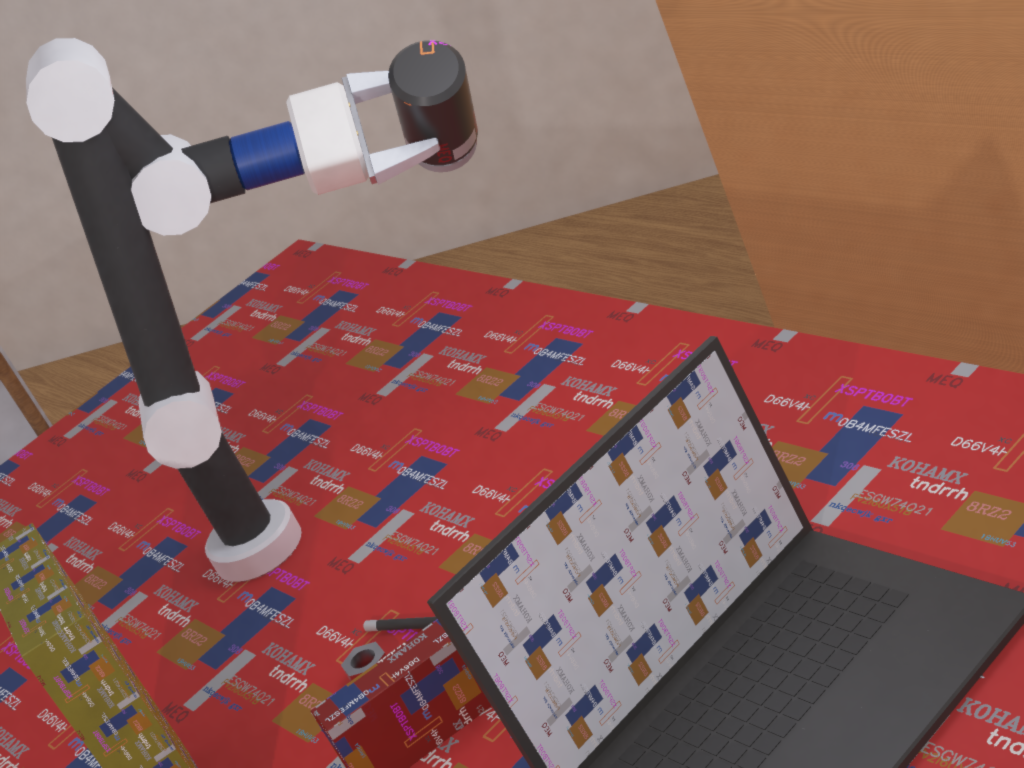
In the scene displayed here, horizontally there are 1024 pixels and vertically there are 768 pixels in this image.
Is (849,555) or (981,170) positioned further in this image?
(981,170)

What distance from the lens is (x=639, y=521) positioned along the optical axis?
1.344 m

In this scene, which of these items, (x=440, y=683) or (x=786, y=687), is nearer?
(x=786, y=687)

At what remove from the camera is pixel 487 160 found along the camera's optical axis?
171.47 inches

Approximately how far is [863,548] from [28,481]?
1.180 m

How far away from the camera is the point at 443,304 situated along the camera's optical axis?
6.941 ft

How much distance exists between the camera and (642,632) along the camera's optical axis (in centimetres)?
135.3

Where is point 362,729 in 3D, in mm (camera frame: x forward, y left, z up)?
(1392, 124, -287)

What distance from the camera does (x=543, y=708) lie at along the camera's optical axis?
1.298m

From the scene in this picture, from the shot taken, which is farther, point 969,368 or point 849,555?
point 969,368

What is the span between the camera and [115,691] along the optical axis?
1.297 meters

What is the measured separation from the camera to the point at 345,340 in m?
2.139

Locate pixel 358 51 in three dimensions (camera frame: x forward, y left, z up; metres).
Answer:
(4.231, 0.387, 0.839)

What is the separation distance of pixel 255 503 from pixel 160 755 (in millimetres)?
457

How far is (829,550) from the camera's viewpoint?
1.431 meters

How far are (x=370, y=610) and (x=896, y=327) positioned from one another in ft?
4.834

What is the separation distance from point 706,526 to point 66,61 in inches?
27.43
